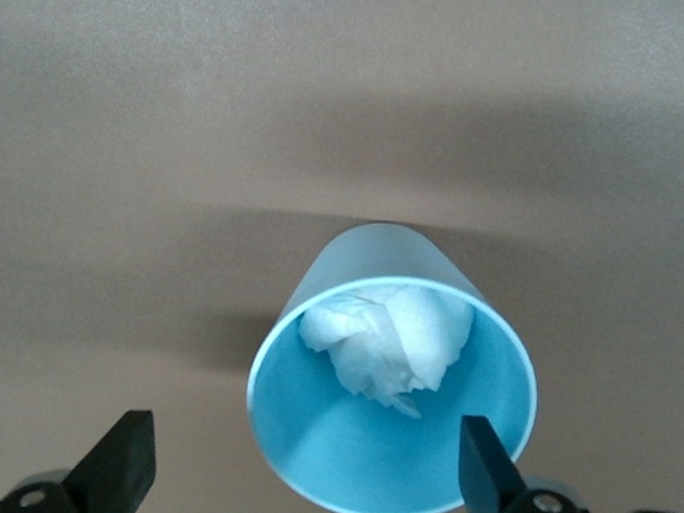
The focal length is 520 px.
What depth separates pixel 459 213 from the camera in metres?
0.205

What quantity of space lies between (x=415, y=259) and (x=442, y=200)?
5.6cm

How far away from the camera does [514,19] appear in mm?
180

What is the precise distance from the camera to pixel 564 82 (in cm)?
18.7

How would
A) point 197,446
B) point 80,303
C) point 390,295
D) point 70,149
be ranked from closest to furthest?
point 390,295
point 70,149
point 80,303
point 197,446

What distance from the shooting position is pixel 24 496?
4.11 inches

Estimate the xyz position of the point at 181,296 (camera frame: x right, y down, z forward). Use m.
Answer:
(-0.068, 0.017, 0.220)

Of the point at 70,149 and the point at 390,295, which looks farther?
the point at 70,149

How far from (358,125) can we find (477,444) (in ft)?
0.388

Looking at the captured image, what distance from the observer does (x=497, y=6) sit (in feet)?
0.587

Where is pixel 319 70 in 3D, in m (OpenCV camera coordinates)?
(-0.008, -0.068, 0.188)

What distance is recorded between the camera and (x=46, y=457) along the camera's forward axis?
252 millimetres

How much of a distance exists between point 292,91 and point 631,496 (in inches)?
9.65

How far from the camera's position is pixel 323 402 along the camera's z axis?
17.9cm

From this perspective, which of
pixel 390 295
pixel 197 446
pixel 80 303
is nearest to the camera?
pixel 390 295

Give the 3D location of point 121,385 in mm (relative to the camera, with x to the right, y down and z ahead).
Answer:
(-101, 59, 236)

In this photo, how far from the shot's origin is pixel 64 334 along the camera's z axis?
22.8 cm

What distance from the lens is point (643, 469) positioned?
24.6 centimetres

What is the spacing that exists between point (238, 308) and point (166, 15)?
0.117m

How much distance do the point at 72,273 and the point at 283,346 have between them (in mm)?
107

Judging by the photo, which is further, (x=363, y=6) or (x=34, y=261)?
(x=34, y=261)

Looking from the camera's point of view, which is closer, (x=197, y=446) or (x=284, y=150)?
(x=284, y=150)

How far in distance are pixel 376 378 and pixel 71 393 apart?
5.87 inches
